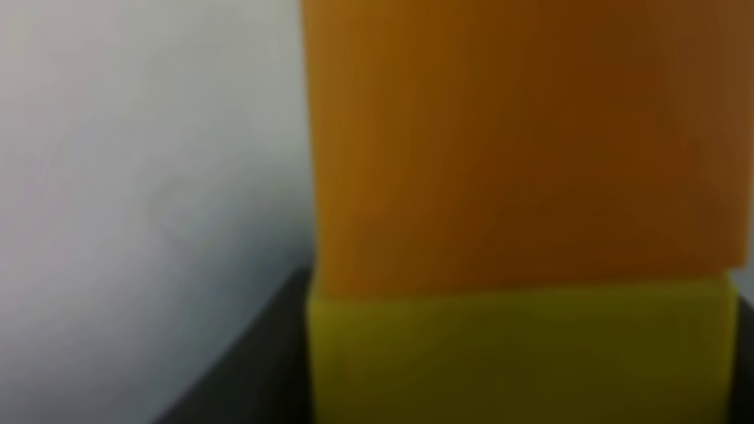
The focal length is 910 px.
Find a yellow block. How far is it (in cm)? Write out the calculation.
Position in the image: (519, 363)
Endpoints: (311, 358), (733, 358)
Size in pixels = 733 - 311 = 422 px
Real size: about 4.8 cm
Depth = focal length * real size / size in pixels = 910 * 4.8 / 422 = 10.4 cm
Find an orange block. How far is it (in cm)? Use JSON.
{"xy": [531, 47], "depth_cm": 9.2}
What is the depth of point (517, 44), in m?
0.092
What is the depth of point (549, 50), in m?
0.093
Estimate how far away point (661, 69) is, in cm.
9.4
